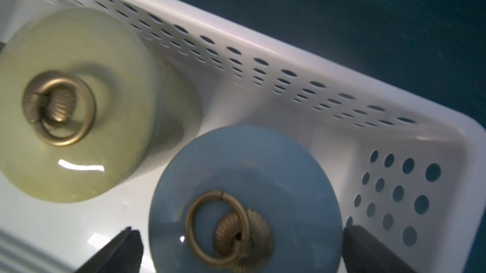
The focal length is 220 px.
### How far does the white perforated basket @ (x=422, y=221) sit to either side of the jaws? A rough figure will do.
0.08 meters right

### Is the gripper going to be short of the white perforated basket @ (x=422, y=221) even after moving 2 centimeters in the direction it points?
no

